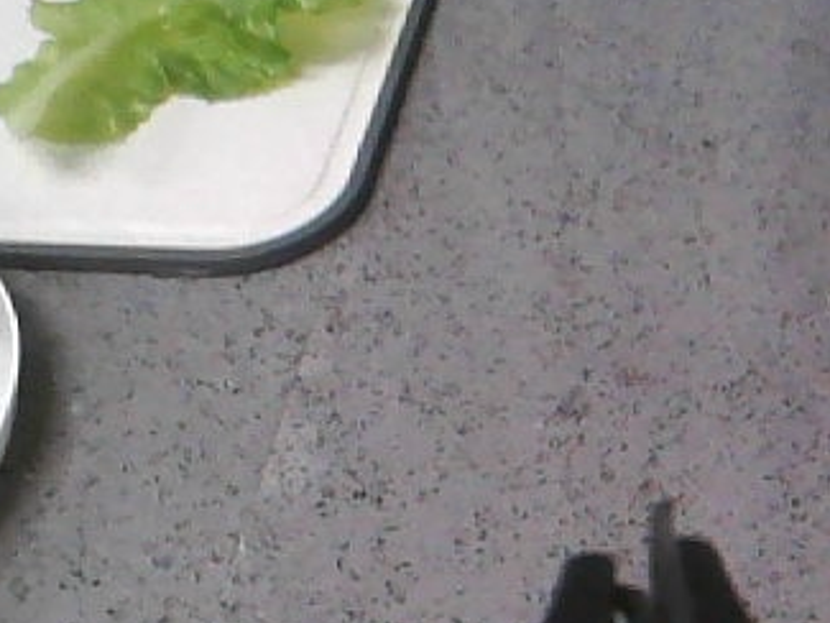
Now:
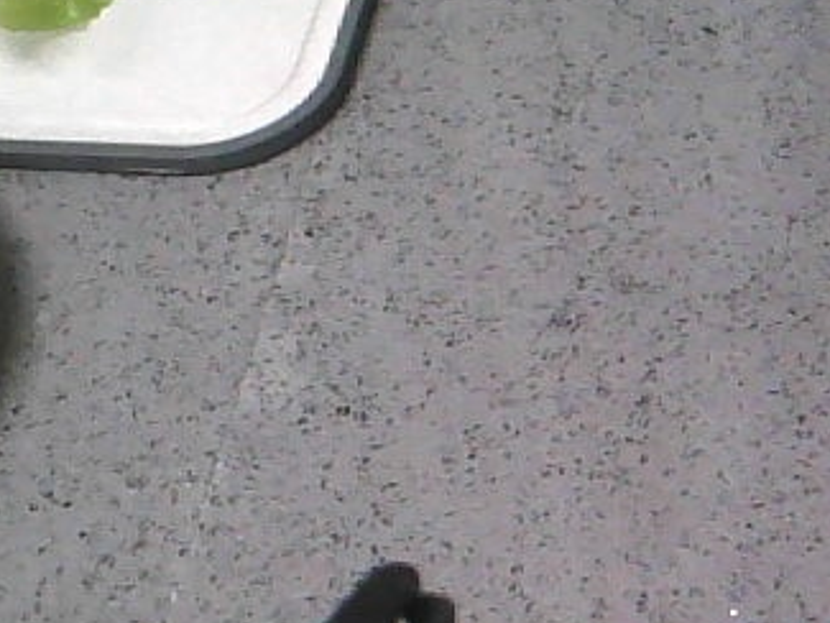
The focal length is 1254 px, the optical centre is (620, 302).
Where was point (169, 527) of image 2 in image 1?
[193, 604]
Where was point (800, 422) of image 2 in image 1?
[794, 506]
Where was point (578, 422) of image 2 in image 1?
[583, 506]
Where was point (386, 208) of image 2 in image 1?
[403, 305]
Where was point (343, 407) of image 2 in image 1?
[359, 491]
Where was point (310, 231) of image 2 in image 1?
[331, 327]
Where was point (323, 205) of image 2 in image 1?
[343, 303]
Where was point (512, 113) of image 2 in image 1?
[522, 219]
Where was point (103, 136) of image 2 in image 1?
[139, 240]
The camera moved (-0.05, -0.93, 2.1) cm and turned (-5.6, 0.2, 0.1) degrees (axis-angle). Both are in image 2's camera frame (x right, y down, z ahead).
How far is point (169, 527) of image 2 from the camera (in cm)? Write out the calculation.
Same point in image 1: (193, 604)
Lens distortion: small
Without the rotation = (193, 604) rotated by (5.6, -0.2, -0.1) degrees = (196, 478)
Parallax in y = 478 - 527 = -49 px
Pixels from centre = 478 - 302 = 176 px
Depth = (focal length * move down - pixels from centre * move ahead) / parallax = (1254 * (-0.93) - 176 * 2.1) / (-49) = (-1166.22 - 369.6) / (-49) = -1535.82 / (-49) = 31.3 cm
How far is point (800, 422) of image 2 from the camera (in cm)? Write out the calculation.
Same point in image 1: (794, 506)
Lens distortion: small
Without the rotation = (794, 506) rotated by (5.6, -0.2, -0.1) degrees = (788, 381)
Parallax in y = 381 - 422 = -41 px
Pixels from centre = 381 - 302 = 79 px
Depth = (focal length * move down - pixels from centre * move ahead) / parallax = (1254 * (-0.93) - 79 * 2.1) / (-41) = (-1166.22 - 165.9) / (-41) = -1332.12 / (-41) = 32.5 cm
